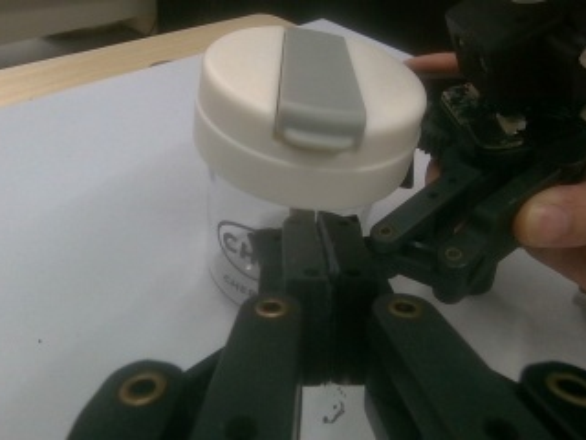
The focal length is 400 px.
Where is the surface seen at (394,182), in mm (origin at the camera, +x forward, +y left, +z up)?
(137, -35, 13)

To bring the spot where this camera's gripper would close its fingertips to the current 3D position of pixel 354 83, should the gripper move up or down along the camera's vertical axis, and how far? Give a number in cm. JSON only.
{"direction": "up", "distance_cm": 5.2}

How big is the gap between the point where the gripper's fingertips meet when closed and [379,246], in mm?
20

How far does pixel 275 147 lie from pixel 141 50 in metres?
0.409

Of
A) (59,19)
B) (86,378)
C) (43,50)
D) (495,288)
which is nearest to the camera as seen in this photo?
(86,378)

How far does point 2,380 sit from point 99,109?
21.8cm

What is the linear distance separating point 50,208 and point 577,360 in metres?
0.306

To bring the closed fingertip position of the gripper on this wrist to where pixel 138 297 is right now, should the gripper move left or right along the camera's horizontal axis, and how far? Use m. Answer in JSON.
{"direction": "left", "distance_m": 0.083}

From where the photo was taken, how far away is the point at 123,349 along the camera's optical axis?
0.176 metres

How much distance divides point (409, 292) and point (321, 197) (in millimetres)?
132

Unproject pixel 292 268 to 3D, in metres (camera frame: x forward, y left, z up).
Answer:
(0.083, 0.000, -0.010)

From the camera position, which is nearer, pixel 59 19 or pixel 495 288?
pixel 495 288

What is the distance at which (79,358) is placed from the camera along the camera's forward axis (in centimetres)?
17.0

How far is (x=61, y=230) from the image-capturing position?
218 millimetres

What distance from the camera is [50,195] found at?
23.5 cm

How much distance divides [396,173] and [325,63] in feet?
0.149

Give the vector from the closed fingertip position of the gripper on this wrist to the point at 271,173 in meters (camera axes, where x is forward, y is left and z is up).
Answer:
(0.009, 0.011, 0.022)

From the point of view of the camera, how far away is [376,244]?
0.366 feet

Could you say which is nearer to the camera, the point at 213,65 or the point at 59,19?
the point at 213,65

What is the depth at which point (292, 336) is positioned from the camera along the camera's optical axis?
0.213 feet

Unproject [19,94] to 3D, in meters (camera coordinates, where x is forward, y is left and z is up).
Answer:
(0.346, 0.247, 0.113)

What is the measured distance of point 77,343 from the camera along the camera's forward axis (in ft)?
0.572

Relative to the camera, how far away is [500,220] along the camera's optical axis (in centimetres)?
12.2

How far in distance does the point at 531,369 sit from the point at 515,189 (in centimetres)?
8.0

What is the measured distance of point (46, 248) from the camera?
0.679 ft

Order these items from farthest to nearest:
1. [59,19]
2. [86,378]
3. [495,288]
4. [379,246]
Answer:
[59,19] > [495,288] > [86,378] > [379,246]
